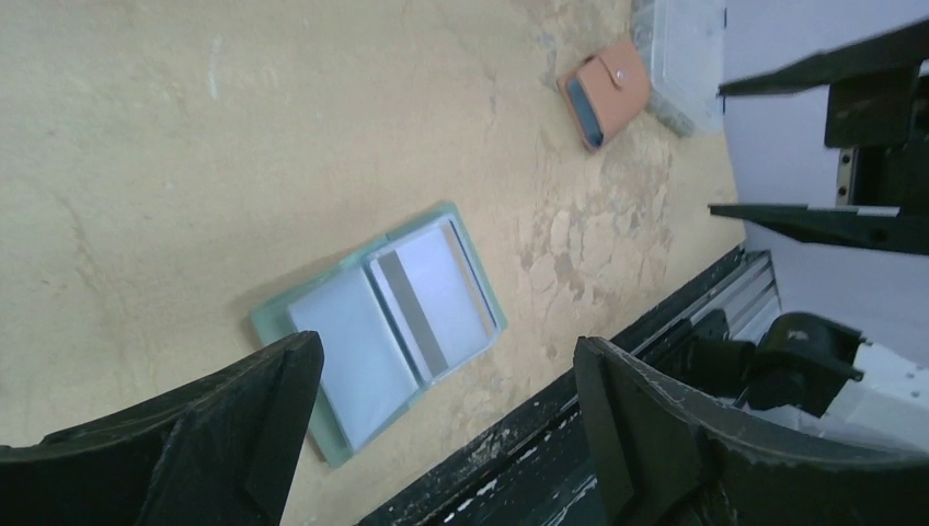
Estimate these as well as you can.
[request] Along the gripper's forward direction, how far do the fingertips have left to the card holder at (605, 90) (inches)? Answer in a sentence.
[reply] For the fingertips to be even with the card holder at (605, 90), the arm must advance 12.7 in.
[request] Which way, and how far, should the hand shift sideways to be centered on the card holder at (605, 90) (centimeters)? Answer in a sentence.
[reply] The side-to-side move that centers the gripper on the card holder at (605, 90) is 13.0 cm right.
